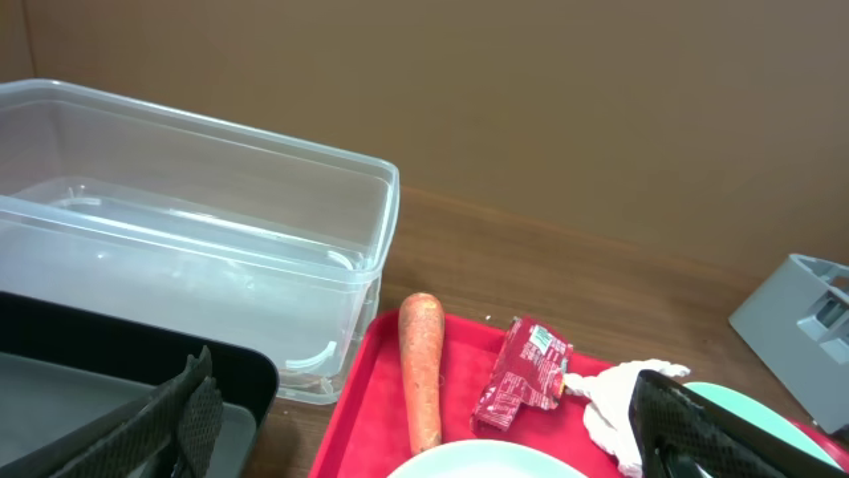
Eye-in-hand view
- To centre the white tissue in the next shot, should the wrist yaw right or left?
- Right.
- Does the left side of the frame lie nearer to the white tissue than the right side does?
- No.
